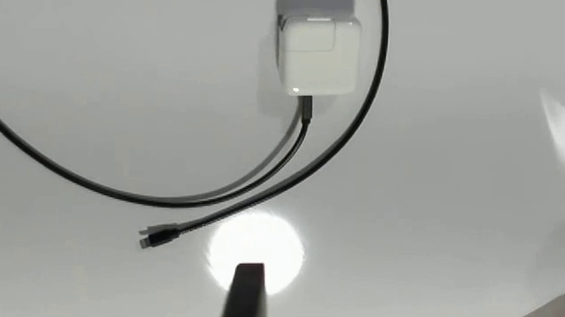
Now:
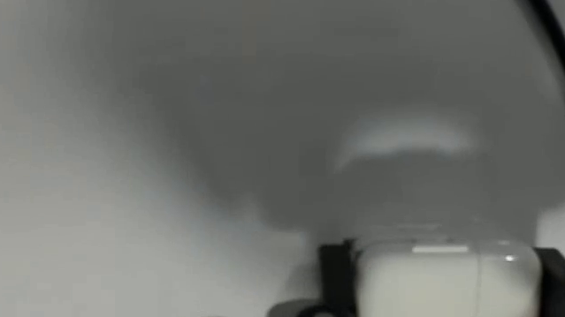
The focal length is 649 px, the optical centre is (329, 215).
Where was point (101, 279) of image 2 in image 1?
[149, 38]
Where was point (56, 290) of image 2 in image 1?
[128, 44]
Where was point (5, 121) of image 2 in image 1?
out of view
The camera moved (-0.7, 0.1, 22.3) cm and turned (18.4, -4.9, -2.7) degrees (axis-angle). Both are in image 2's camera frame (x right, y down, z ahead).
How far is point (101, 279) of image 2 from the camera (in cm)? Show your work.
In image 1: (149, 38)
Lens distortion: small
Without the rotation = (149, 38) rotated by (-18.4, 4.9, 2.7) degrees = (216, 245)
Shift in x = 216 - 101 = 115 px
Pixels from centre = 216 - 329 = -113 px
Depth = (focal length * move right - pixels from centre * move ahead) / shift = (649 * (-0.7) - (-113) * 22.3) / 115 = (-454.3 - (-2519.9)) / 115 = 2065.6 / 115 = 18.0 cm
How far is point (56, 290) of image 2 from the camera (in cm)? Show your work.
In image 1: (128, 44)
Lens distortion: small
Without the rotation = (128, 44) rotated by (-18.4, 4.9, 2.7) degrees = (196, 250)
Shift in x = 196 - 56 = 140 px
Pixels from centre = 196 - 329 = -133 px
Depth = (focal length * move right - pixels from centre * move ahead) / shift = (649 * (-0.7) - (-133) * 22.3) / 140 = (-454.3 - (-2965.9)) / 140 = 2511.6 / 140 = 17.9 cm
